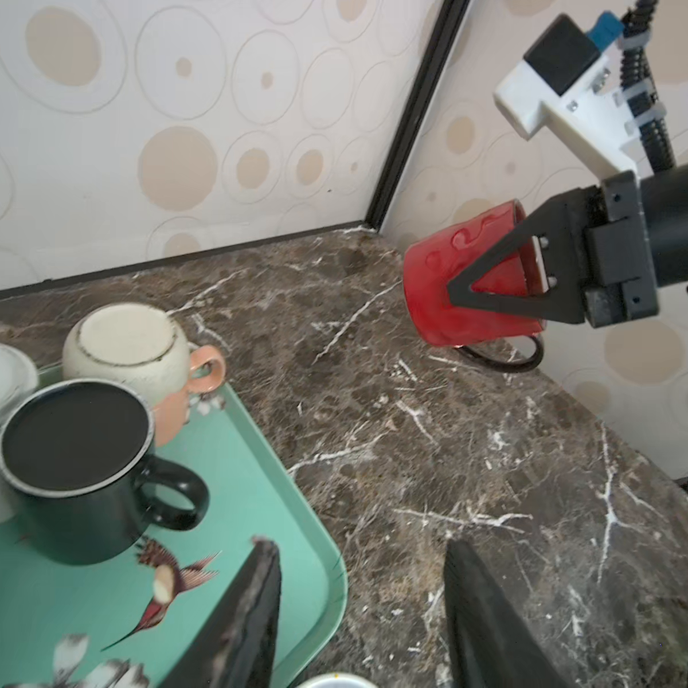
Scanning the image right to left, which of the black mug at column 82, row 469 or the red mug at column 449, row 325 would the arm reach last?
the black mug
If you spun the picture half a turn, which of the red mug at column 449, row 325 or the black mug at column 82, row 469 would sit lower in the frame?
the red mug
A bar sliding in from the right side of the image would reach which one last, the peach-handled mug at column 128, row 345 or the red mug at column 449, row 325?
the peach-handled mug
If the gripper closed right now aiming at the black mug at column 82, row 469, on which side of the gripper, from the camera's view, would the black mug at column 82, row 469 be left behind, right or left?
left
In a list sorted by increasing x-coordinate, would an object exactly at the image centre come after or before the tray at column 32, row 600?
after
